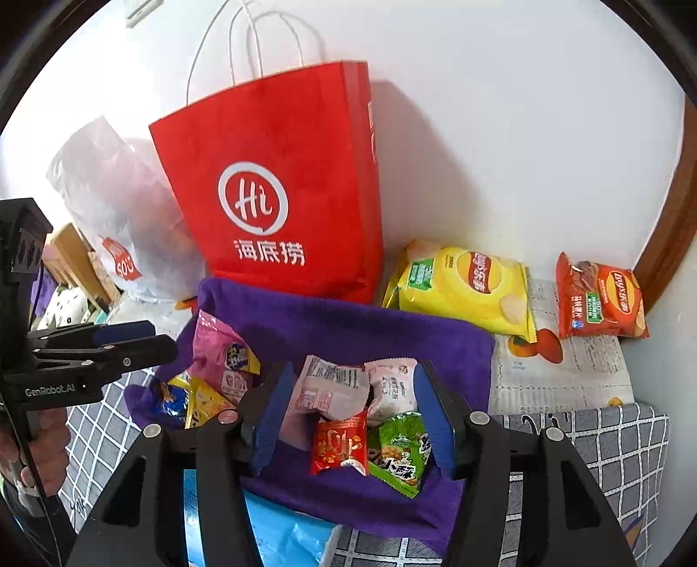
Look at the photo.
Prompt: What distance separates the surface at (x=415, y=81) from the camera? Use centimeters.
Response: Approx. 20.8 centimeters.

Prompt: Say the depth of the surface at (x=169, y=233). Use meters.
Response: Approx. 0.303 meters.

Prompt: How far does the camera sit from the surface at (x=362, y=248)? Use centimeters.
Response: Approx. 25.3 centimeters.

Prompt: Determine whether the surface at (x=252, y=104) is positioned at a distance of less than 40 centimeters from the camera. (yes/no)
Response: Yes.

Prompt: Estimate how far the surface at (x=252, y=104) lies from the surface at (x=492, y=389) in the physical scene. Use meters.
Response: Approx. 0.344 meters.

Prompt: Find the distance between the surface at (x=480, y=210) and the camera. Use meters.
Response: Approx. 0.304 meters.

